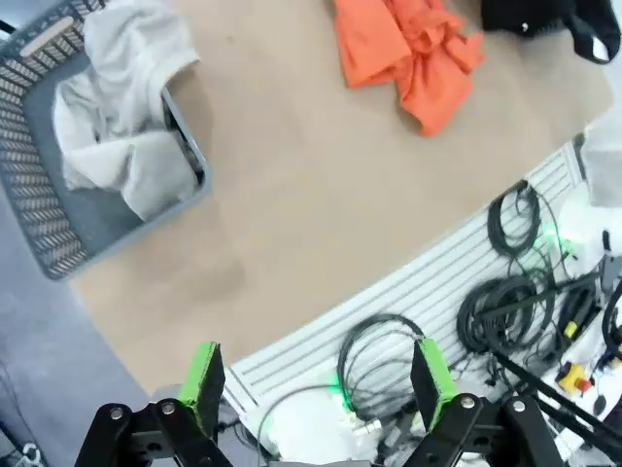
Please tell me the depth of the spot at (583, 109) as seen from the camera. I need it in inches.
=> Approximately 22.6 in
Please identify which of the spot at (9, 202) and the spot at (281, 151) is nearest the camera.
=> The spot at (9, 202)
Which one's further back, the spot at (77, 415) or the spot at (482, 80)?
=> The spot at (77, 415)
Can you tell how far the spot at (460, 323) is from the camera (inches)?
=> Approximately 28.0 in
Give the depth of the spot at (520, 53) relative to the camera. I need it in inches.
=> Approximately 20.6 in
